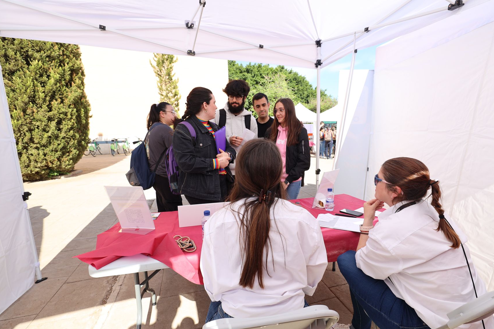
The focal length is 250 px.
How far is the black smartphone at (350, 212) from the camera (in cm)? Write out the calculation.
Opposite edges: (340, 210), (362, 215)
Actual span parallel to the image plane ≈ 18.1 cm
Span in pixels = √((362 − 340)² + (215 − 210)²) = 23 px
Distance from the camera = focal length × actual span ÷ span in pixels = 250 × 18.1 ÷ 23 = 196.7 cm
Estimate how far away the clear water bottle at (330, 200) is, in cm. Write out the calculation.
Opposite edges: (331, 187), (329, 211)
Actual span parallel to the image plane ≈ 19.5 cm
Span in pixels = √((331 − 329)² + (211 − 187)²) = 24 px
Distance from the camera = focal length × actual span ÷ span in pixels = 250 × 19.5 ÷ 24 = 203.1 cm
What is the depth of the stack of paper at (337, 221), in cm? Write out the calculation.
Opposite edges: (316, 218), (361, 224)
Actual span parallel to the image plane ≈ 32.5 cm
Span in pixels = √((361 − 316)² + (224 − 218)²) = 45 px
Distance from the camera = focal length × actual span ÷ span in pixels = 250 × 32.5 ÷ 45 = 180.6 cm
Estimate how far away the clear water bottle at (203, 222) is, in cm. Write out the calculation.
Opposite edges: (209, 210), (202, 236)
Actual span parallel to the image plane ≈ 18.2 cm
Span in pixels = √((209 − 202)² + (236 − 210)²) = 27 px
Distance from the camera = focal length × actual span ÷ span in pixels = 250 × 18.2 ÷ 27 = 168.5 cm
